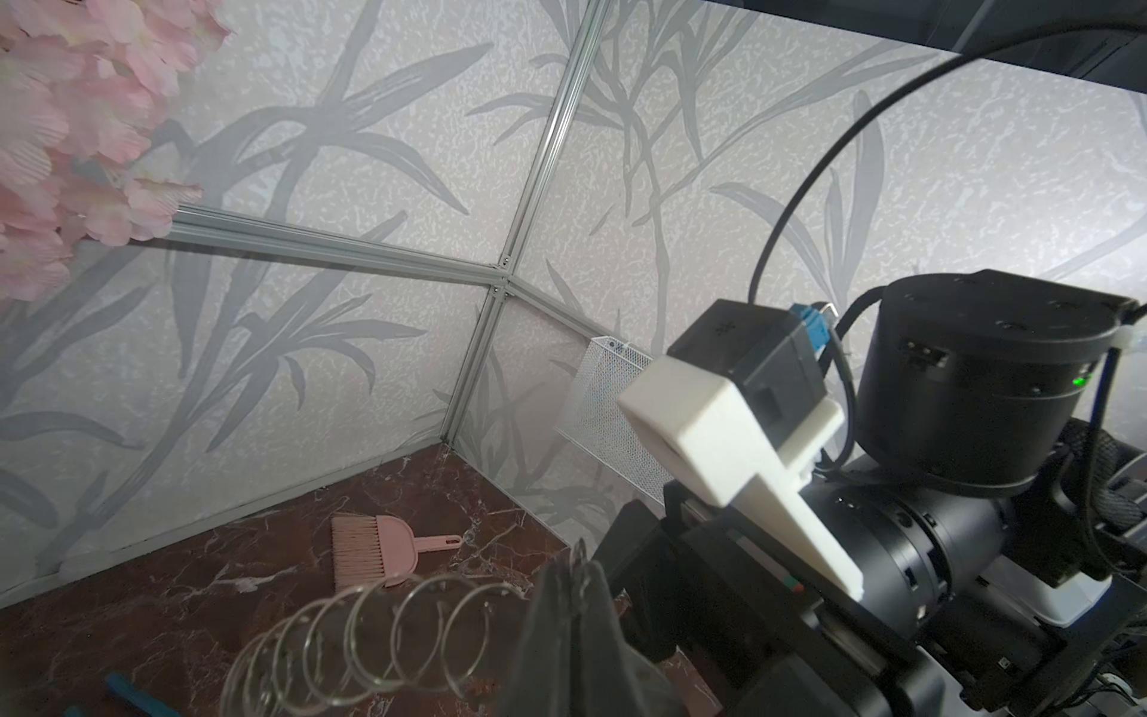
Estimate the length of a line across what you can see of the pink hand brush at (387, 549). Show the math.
Actual size ≈ 18.8 cm
Opposite edges: (332, 552), (459, 547)
Size in pixels = √((459 − 332)² + (552 − 547)²) = 127 px
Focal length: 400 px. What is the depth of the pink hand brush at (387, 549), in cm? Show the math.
Distance = focal length × actual size ÷ size in pixels = 400 × 18.8 ÷ 127 = 59.2 cm
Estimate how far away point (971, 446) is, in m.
0.13
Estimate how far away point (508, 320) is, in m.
0.91
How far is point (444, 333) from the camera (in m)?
0.84
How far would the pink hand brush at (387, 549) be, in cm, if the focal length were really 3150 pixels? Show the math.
Distance = focal length × actual size ÷ size in pixels = 3150 × 18.8 ÷ 127 = 466.3 cm
